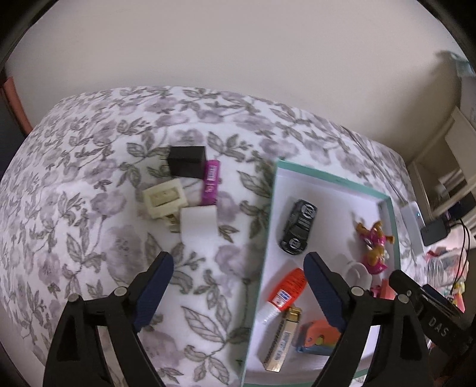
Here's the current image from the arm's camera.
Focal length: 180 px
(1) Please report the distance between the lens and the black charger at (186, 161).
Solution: Along the camera's viewing axis, the black charger at (186, 161) is 227 millimetres out.
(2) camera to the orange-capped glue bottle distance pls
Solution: Looking through the camera, the orange-capped glue bottle is about 178 millimetres away.
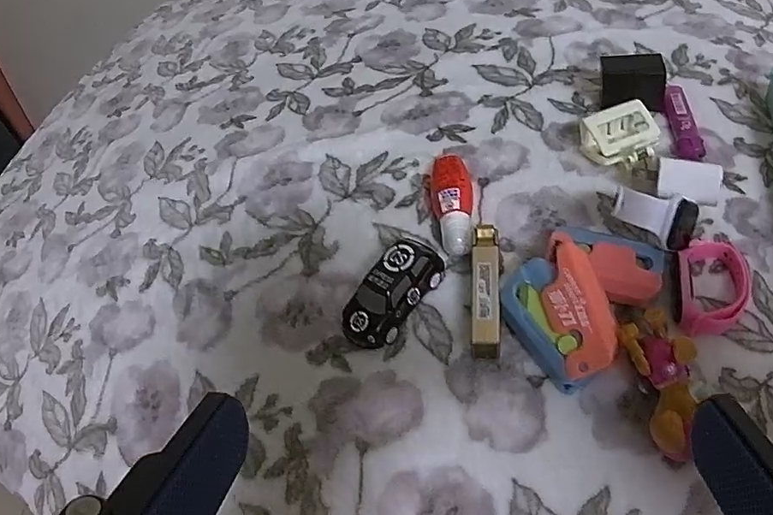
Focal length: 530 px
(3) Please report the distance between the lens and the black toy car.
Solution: Along the camera's viewing axis, the black toy car is 297 millimetres out.
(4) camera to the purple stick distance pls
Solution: Looking through the camera, the purple stick is about 373 millimetres away.
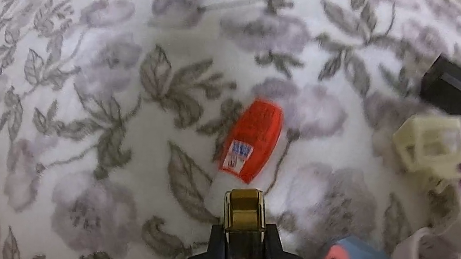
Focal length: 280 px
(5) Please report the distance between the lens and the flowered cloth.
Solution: Along the camera's viewing axis, the flowered cloth is 192 millimetres out.
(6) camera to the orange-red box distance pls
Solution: Looking through the camera, the orange-red box is about 161 millimetres away.
